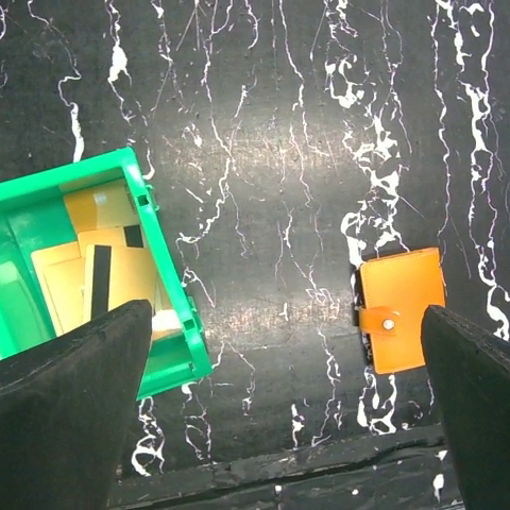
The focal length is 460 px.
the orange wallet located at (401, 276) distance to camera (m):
0.418
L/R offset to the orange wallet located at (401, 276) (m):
right 0.102
